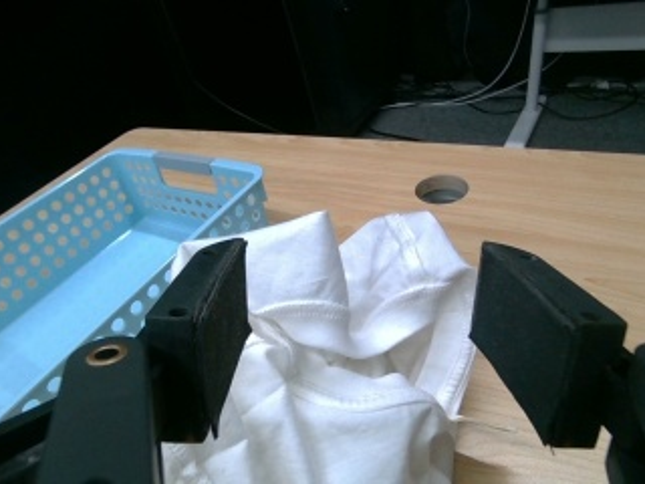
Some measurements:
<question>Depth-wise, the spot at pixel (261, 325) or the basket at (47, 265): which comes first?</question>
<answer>the spot at pixel (261, 325)</answer>
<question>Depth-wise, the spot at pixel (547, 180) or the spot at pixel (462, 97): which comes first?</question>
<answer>the spot at pixel (547, 180)</answer>
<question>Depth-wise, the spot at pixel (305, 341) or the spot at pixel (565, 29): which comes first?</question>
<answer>the spot at pixel (305, 341)</answer>
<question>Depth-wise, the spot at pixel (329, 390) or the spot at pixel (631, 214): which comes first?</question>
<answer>the spot at pixel (329, 390)</answer>
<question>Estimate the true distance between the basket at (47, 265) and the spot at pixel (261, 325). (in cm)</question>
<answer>about 31.5 centimetres</answer>
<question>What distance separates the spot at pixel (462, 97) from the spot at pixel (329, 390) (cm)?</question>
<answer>about 193.4 centimetres</answer>
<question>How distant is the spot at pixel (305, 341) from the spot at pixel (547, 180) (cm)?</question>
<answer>about 30.9 centimetres</answer>
